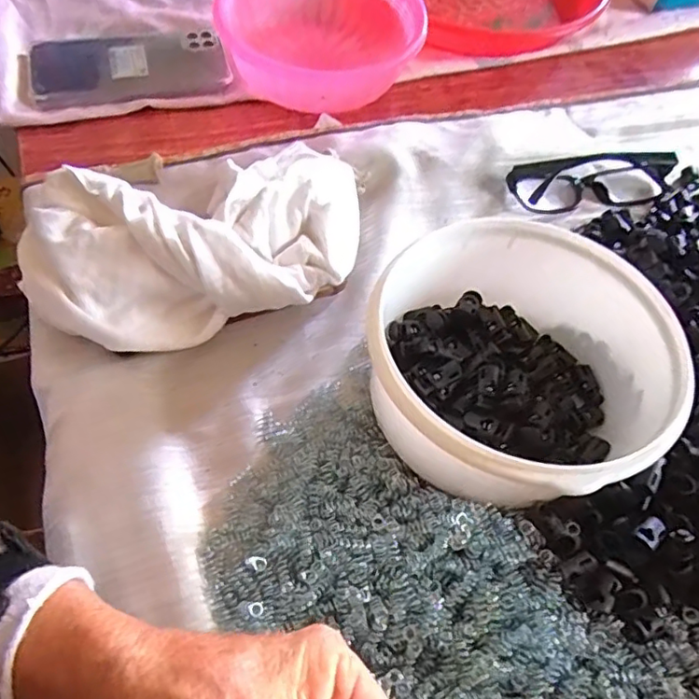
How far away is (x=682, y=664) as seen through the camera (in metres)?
0.272

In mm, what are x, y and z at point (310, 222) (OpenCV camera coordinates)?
(-28, -78, 372)

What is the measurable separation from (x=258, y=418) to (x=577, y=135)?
0.375 metres

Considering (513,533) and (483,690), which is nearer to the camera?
(483,690)

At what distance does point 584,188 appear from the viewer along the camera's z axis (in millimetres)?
486

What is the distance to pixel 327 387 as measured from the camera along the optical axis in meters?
0.357

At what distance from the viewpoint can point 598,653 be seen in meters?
0.269

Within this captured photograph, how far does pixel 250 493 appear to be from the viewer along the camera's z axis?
312 millimetres

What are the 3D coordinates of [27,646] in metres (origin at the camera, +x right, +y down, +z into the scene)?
(-0.119, 0.110, 0.189)

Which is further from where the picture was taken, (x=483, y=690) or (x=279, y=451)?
(x=279, y=451)

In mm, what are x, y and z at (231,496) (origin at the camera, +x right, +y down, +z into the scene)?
(-69, 86, 313)

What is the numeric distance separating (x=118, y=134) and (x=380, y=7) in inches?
10.55

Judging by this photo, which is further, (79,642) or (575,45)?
(575,45)

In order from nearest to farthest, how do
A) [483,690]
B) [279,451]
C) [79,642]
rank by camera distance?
[79,642] → [483,690] → [279,451]

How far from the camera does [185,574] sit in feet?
0.921

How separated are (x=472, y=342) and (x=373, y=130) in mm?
226

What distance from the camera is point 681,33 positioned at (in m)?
0.643

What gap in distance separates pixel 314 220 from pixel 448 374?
0.130 meters

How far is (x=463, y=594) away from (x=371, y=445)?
96 mm

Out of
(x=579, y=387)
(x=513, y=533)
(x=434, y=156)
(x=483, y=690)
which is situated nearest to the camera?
(x=483, y=690)

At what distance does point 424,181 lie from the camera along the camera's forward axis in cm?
45.4

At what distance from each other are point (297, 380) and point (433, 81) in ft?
1.124

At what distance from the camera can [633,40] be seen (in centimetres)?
62.4
